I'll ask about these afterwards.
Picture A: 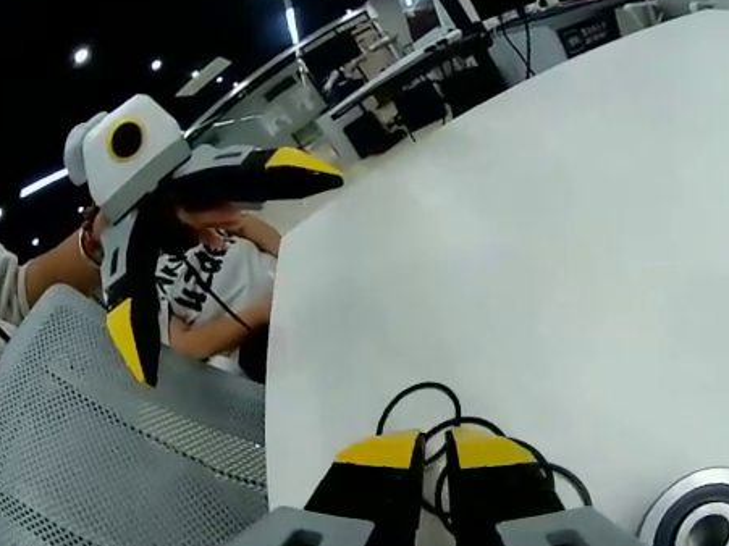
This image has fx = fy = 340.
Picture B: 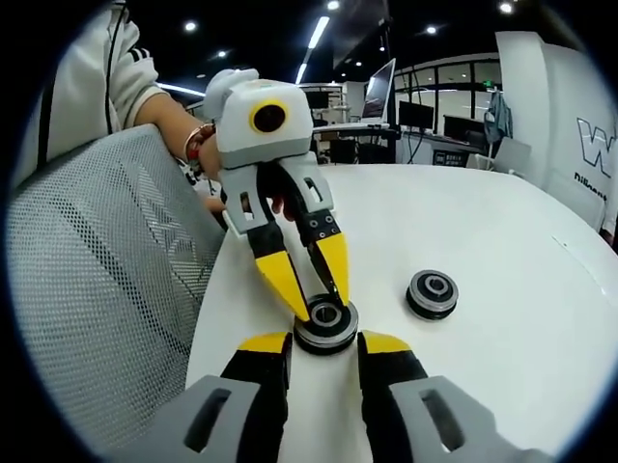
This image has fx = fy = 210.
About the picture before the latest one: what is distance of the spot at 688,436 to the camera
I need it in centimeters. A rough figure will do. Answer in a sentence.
It's about 6cm away.
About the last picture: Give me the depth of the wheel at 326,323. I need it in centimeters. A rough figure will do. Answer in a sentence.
That's 12cm.
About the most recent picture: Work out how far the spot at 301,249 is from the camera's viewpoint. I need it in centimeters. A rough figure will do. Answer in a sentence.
It's 22cm away.
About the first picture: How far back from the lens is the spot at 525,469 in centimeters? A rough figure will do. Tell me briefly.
7cm or so.
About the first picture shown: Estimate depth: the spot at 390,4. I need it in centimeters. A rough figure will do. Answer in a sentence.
I'd estimate 405cm.
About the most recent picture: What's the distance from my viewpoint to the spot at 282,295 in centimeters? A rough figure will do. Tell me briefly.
Roughly 12cm from the viewpoint.
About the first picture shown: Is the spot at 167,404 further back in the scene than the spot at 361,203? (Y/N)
N
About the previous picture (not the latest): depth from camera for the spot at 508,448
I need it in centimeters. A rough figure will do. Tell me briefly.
Estimated at 8cm.
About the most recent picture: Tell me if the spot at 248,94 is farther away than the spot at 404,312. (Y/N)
N
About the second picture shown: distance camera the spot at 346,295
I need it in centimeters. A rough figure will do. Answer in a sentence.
It's 13cm away.
